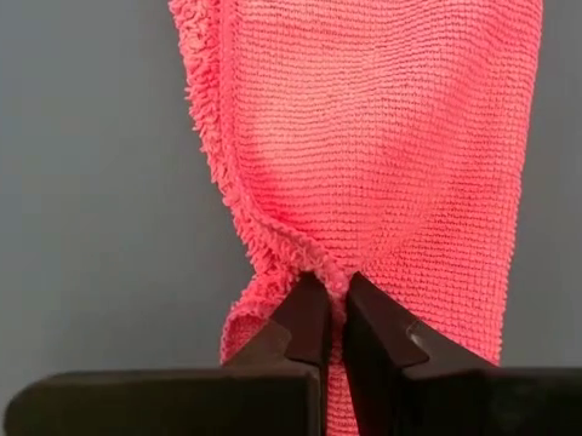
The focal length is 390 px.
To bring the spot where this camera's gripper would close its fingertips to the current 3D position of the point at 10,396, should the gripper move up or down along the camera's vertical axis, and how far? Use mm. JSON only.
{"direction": "down", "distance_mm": 33}

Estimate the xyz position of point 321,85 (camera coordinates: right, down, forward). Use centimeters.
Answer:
(0.9, -3.9, 11.5)

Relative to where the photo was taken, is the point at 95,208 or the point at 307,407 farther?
the point at 95,208

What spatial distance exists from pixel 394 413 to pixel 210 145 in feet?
0.28

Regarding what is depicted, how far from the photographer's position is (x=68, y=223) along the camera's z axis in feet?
0.40

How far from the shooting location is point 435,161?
4.31 inches

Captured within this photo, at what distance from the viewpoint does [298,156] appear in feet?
0.35

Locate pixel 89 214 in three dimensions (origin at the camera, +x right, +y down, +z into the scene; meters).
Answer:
(-0.063, -0.001, 0.124)

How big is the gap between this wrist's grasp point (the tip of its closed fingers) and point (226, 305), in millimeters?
36

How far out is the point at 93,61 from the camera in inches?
5.05

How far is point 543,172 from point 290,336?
113 mm

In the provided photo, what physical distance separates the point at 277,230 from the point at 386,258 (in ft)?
0.10

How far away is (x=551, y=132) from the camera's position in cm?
13.3

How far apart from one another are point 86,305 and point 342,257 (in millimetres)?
81

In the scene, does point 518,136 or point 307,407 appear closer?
point 307,407

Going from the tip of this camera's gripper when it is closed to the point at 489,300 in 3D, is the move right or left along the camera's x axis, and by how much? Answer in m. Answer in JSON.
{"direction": "right", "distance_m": 0.044}

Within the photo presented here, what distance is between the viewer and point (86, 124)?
126 mm

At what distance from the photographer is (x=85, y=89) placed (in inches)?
5.01

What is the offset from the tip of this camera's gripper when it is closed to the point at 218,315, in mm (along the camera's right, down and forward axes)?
(-34, 10, 14)

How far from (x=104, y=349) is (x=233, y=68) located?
3.71 inches

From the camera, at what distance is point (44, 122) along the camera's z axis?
0.13 m

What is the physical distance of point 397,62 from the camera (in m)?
0.11

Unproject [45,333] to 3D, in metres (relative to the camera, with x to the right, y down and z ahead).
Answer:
(-0.075, 0.035, 0.120)

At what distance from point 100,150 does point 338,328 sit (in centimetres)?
9.3

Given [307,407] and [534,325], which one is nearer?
[307,407]
